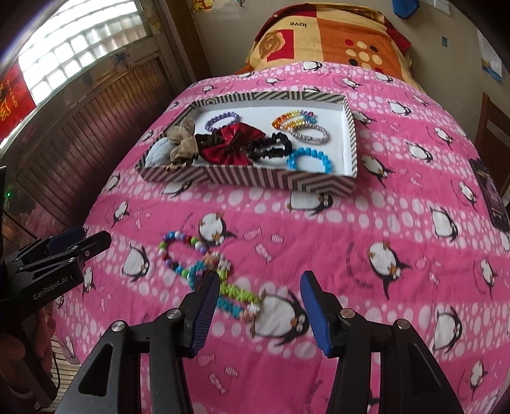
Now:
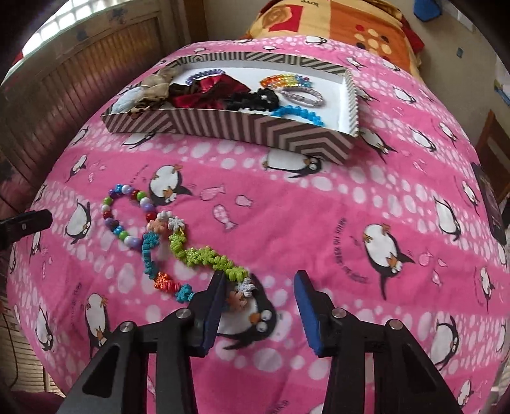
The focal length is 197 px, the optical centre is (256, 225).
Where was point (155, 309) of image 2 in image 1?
[219, 325]
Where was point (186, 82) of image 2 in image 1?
[206, 128]
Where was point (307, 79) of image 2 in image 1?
[311, 113]
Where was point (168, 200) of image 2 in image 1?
[217, 242]
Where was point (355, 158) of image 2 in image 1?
[359, 188]
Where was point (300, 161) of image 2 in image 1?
[315, 200]
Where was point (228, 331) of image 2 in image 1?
[276, 333]
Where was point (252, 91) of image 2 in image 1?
[267, 135]
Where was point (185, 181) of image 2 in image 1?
[229, 226]
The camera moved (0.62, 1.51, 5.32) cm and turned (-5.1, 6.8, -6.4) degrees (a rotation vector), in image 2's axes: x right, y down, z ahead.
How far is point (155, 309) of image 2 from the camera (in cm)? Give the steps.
Match in image 1: (219, 325)
Lens distortion: too large to triangulate
Estimated depth: about 11.4 cm
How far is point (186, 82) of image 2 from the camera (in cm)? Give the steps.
Match in image 1: (206, 128)
Lens distortion: too large to triangulate
Estimated depth: about 25.6 cm
